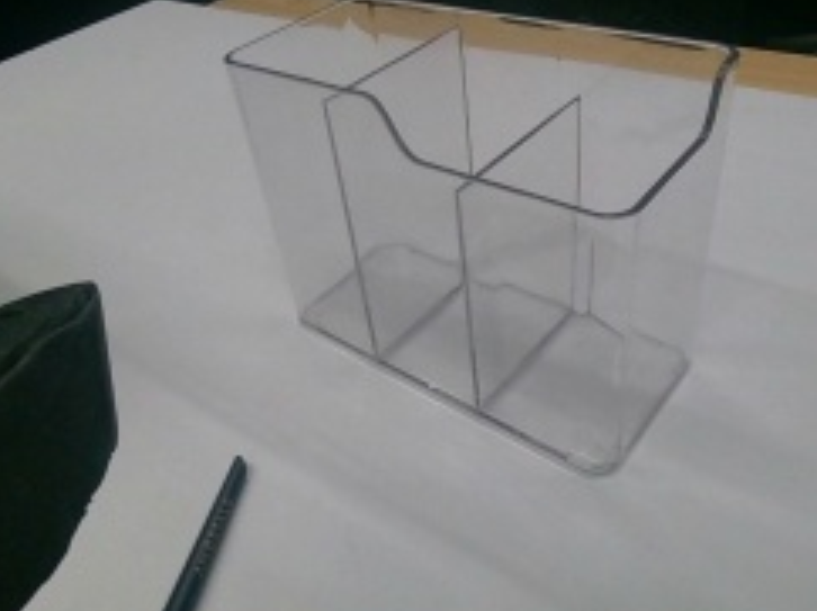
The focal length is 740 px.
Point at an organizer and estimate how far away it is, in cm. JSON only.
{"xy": [467, 126], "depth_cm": 23.8}
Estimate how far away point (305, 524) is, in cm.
19.9
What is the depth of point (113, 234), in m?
0.334
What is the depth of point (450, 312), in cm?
20.0
